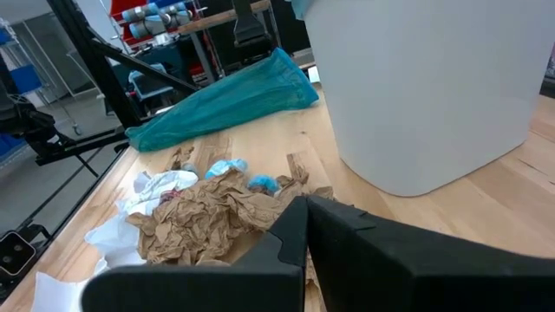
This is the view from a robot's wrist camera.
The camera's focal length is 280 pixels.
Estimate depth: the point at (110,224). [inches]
Approx. 12.8 in.
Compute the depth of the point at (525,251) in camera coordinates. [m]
Approx. 0.213 m.
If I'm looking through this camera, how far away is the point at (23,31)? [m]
Approx. 3.613 m.
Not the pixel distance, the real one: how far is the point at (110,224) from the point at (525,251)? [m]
Approx. 0.402 m.
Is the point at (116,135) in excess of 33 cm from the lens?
Yes.
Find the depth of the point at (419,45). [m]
Approx. 0.200 m.
